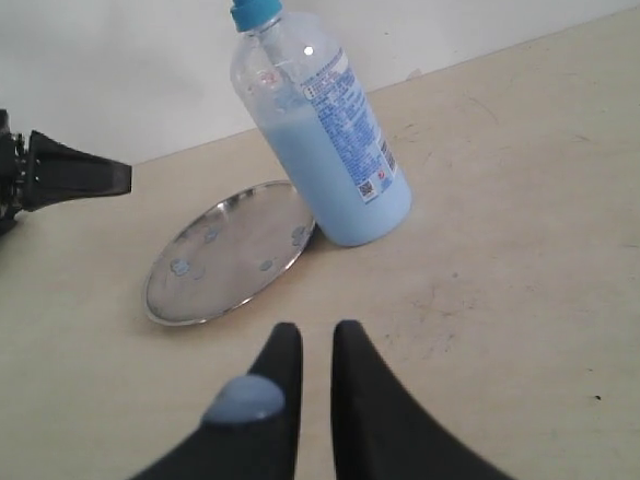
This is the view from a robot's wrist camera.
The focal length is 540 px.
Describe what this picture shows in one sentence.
A bottle of light-blue liquid stands next to a round metallic lid or plate on a light tabletop, with dark gripper fingers in the foreground and part of another dark gripper at the left.
Say the depth of the point at (x=265, y=85). I need it in mm.
Approx. 256 mm
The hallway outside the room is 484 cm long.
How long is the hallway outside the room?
484 cm long
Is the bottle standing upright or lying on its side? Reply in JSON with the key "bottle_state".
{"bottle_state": "upright"}
Find the distance between the bottle at pixel (x=327, y=140) and the camera. I need it in mm.
Approx. 267 mm
